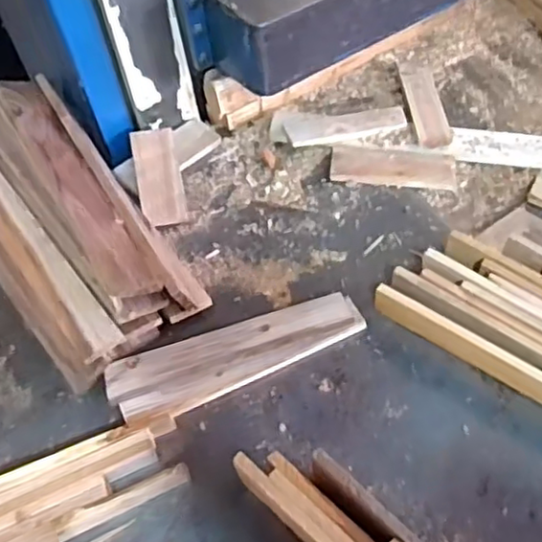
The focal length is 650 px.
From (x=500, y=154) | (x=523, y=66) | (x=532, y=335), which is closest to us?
(x=532, y=335)

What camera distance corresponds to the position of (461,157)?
1076mm

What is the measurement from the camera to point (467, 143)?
1.086 metres

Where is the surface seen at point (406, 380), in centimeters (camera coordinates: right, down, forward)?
(18.6, 15.0, 86.6)

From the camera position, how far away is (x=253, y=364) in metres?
0.878

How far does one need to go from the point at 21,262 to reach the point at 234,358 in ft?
1.095

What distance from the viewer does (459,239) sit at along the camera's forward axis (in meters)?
0.911

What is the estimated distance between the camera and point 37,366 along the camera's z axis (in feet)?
3.019

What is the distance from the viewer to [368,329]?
0.913 meters

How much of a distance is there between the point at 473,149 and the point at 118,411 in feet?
2.292

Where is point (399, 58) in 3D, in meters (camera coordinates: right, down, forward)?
(0.248, -0.403, 1.238)

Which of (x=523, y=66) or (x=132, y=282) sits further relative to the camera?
(x=523, y=66)

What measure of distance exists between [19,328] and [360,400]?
0.486 metres

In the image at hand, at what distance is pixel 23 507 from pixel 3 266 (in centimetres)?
36.9

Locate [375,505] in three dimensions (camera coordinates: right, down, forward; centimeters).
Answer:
(11.5, 25.6, 68.9)

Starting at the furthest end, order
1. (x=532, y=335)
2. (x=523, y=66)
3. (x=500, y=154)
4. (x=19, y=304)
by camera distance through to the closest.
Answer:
(x=523, y=66) > (x=500, y=154) > (x=19, y=304) > (x=532, y=335)

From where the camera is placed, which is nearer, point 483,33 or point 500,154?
point 500,154

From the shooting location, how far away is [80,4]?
0.951 metres

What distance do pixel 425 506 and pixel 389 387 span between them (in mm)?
166

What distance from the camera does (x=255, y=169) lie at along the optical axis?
3.624ft

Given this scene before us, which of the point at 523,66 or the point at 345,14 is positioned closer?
the point at 345,14

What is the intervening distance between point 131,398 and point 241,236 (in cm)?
31.0

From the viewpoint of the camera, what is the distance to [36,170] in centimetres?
102.1
